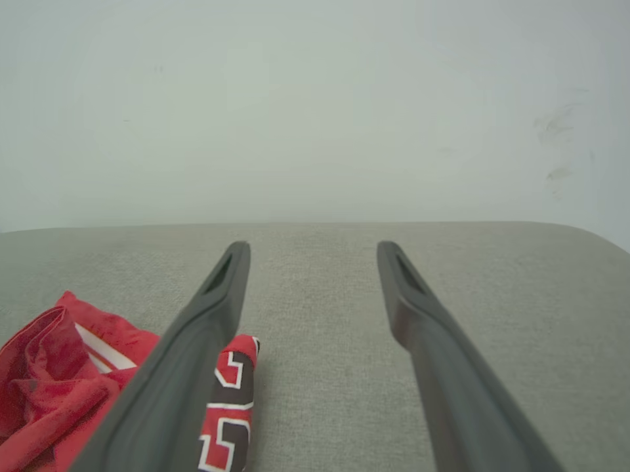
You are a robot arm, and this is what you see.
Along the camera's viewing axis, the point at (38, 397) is 7 inches out.
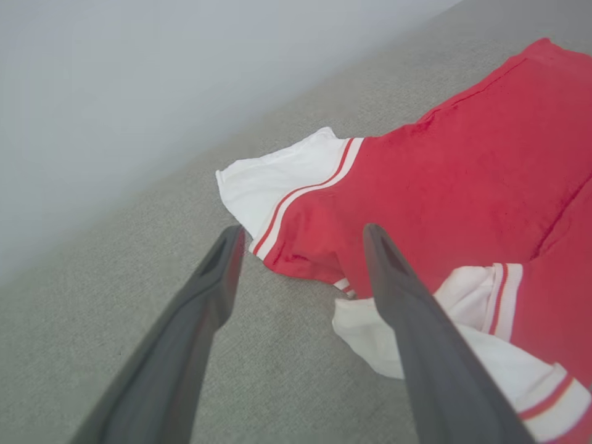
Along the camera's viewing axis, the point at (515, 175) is 10 inches out.
